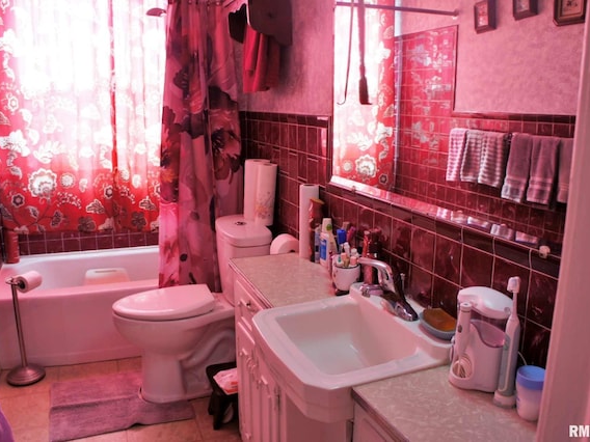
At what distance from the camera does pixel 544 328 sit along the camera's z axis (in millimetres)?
1287

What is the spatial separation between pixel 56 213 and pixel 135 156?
0.60 meters

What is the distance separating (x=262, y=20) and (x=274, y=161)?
0.75m

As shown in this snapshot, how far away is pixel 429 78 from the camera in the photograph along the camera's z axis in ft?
5.60

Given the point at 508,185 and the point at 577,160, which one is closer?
the point at 577,160

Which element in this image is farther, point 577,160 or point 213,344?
point 213,344

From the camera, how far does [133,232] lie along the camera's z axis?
373cm

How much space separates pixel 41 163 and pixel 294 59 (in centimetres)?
174

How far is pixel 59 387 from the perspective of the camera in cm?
289

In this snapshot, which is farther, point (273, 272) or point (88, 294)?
point (88, 294)

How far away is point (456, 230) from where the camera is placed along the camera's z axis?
155 cm

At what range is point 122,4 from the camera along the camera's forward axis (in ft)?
10.8

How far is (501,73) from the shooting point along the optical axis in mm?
1431

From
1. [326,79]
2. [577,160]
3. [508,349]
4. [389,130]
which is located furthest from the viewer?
[326,79]

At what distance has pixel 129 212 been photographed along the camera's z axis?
3.55m

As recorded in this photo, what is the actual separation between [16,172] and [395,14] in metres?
2.47

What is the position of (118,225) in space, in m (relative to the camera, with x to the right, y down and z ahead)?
(-1.13, 0.03, 3.55)

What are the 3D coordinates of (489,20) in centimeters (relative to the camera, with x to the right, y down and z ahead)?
(51, -52, 146)

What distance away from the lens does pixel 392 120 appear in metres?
1.91

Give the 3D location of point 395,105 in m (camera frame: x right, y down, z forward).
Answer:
(0.34, -0.39, 1.89)

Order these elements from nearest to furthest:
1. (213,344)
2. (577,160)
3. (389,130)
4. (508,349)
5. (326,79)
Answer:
(577,160) < (508,349) < (389,130) < (326,79) < (213,344)

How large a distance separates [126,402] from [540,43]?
95.6 inches

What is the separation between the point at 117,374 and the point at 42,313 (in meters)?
0.54
